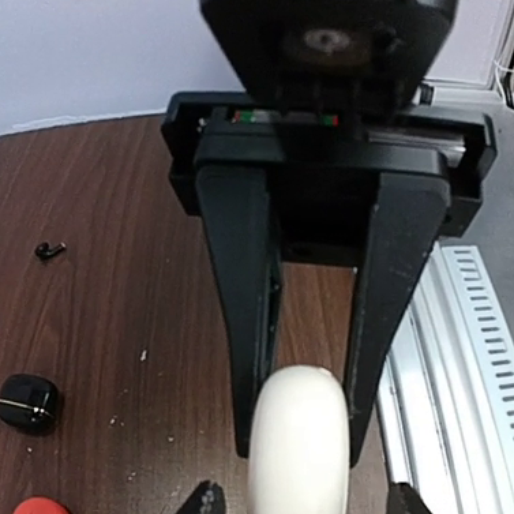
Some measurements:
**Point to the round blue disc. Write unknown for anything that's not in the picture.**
unknown

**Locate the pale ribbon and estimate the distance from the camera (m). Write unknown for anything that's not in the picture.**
unknown

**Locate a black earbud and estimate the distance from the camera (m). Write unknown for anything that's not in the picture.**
(52, 251), 0.421 m

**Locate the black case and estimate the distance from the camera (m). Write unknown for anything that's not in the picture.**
(29, 404), 0.300 m

